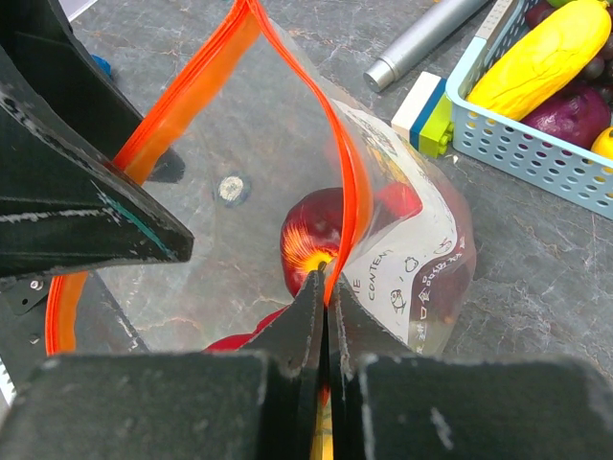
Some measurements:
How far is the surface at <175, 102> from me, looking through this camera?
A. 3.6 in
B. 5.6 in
B. 5.6 in
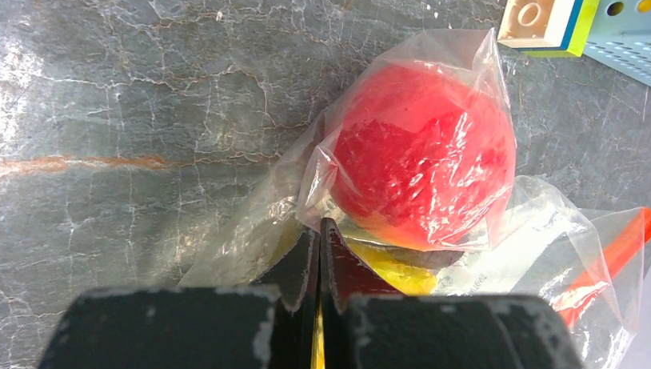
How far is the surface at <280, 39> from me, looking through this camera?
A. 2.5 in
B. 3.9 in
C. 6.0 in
C. 6.0 in
